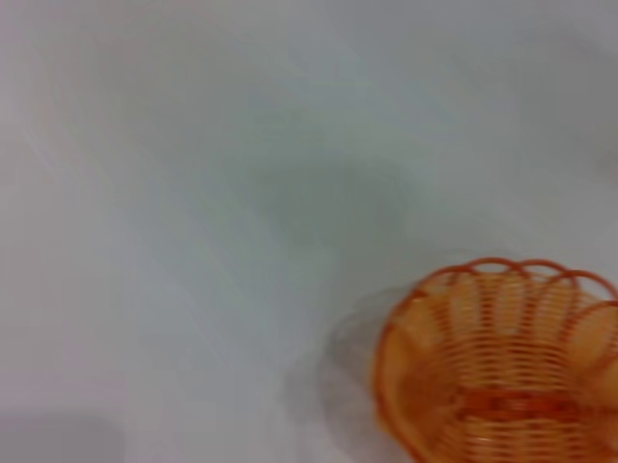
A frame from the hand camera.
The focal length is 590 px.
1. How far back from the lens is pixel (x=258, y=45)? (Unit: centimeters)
43.0 centimeters
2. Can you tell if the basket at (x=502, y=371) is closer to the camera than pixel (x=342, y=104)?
yep
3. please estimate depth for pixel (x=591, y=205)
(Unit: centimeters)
42.2 centimeters
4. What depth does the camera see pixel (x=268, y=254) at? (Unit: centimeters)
35.4 centimeters
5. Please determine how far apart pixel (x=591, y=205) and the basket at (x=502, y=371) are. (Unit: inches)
6.8 inches
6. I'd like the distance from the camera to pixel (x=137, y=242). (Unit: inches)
13.3 inches
